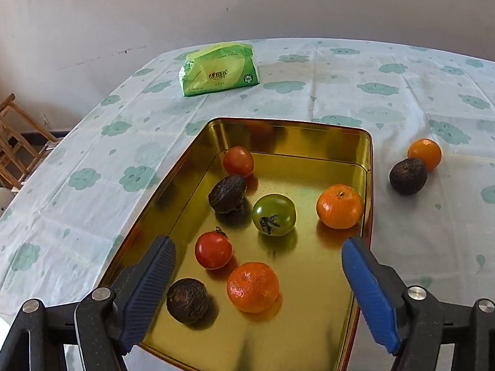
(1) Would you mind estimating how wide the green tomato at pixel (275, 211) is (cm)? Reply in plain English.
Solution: About 3.6 cm.
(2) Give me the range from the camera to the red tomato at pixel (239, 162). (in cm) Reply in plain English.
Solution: 27.3 cm from the camera.
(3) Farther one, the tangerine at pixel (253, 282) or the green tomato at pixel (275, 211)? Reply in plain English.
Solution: The green tomato lies farther out.
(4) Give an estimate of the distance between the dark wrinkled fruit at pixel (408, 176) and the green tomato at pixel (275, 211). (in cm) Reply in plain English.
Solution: I get 13.4 cm.
